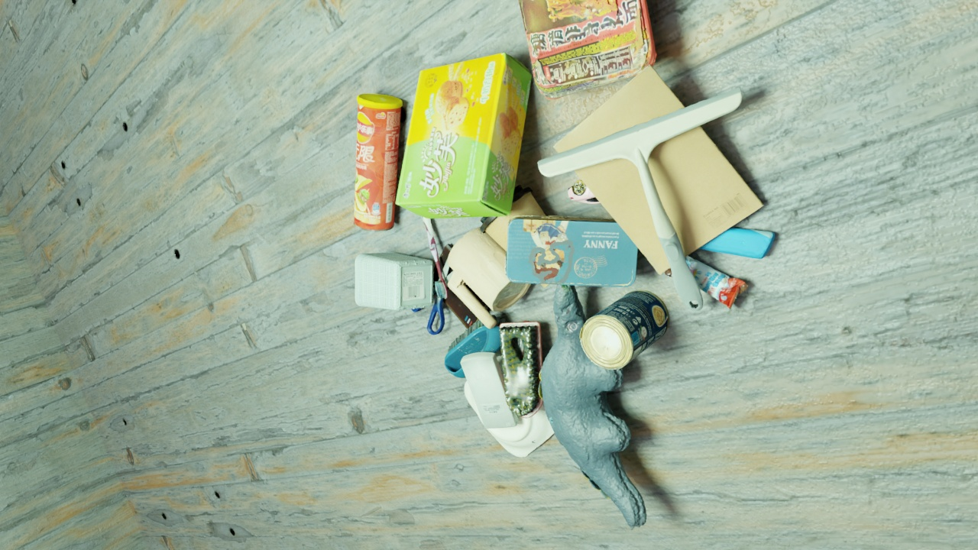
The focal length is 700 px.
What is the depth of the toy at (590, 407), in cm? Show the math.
Edges: (573, 286), (610, 498)
True size across the view ≈ 30.6 cm
Size in pixels = √((610 - 573)² + (498 - 286)²) = 215 px
Distance from the camera = focal length × true size / size in pixels = 700 × 30.6 / 215 = 99.6 cm
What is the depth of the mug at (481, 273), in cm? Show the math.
Edges: (453, 245), (512, 304)
True size across the view ≈ 12.6 cm
Size in pixels = √((512 - 453)² + (304 - 245)²) = 83 px
Distance from the camera = focal length × true size / size in pixels = 700 × 12.6 / 83 = 106.3 cm
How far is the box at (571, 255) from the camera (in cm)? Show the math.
Edges: (506, 248), (637, 253)
True size across the view ≈ 17.3 cm
Size in pixels = √((637 - 506)² + (253 - 248)²) = 131 px
Distance from the camera = focal length × true size / size in pixels = 700 × 17.3 / 131 = 92.4 cm
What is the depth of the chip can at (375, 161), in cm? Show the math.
Edges: (380, 93), (375, 230)
True size across the view ≈ 22.3 cm
Size in pixels = √((380 - 375)² + (230 - 93)²) = 137 px
Distance from the camera = focal length × true size / size in pixels = 700 × 22.3 / 137 = 113.9 cm
